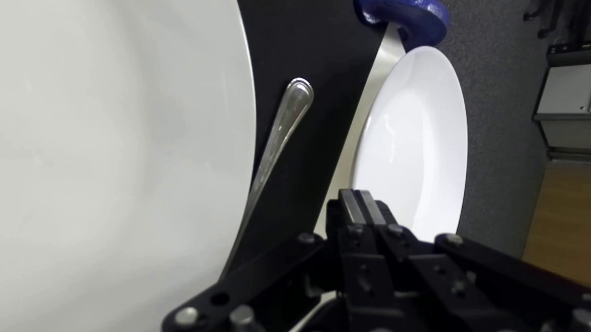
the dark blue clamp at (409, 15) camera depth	21.7 centimetres
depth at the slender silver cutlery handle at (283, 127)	18.4 centimetres
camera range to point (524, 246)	309.0 centimetres
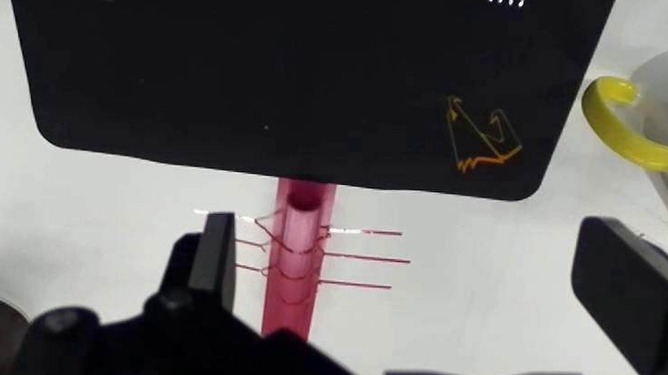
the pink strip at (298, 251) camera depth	48.3 centimetres
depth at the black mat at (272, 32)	39.2 centimetres
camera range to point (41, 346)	9.8 centimetres
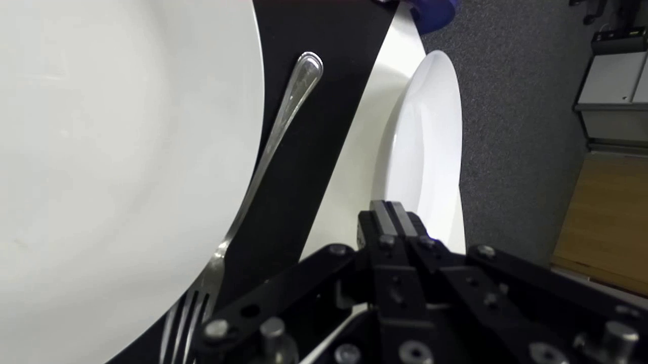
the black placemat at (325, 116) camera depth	22.4 centimetres
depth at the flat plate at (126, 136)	14.8 centimetres
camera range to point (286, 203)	21.6 centimetres
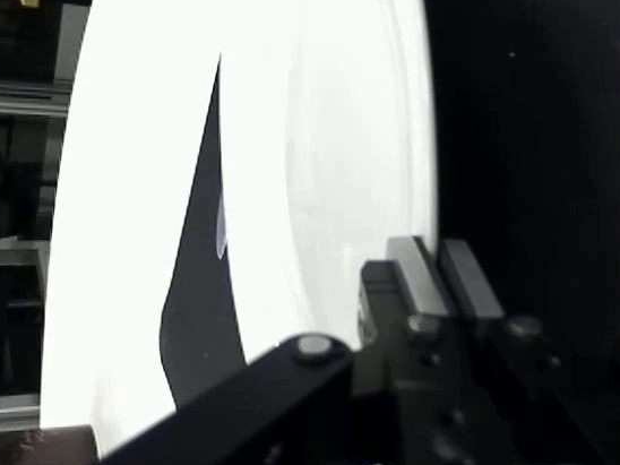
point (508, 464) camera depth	9.0 centimetres
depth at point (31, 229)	391.4 centimetres
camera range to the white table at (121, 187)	63.6 centimetres
